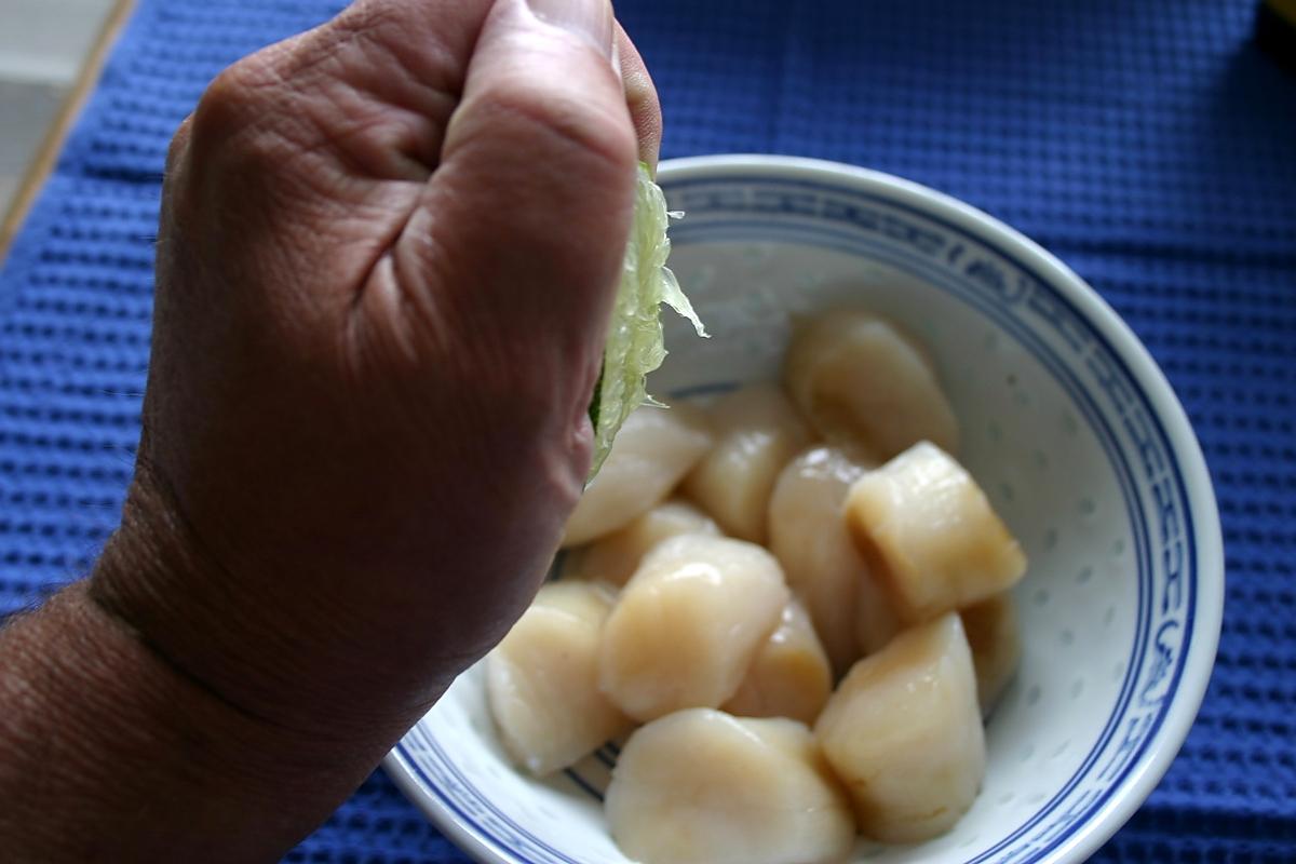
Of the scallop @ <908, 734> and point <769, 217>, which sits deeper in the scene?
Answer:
Point <769, 217>
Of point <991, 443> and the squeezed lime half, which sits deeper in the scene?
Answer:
Point <991, 443>
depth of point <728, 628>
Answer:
Around 34.7 cm
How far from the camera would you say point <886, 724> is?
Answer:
Around 33.4 cm
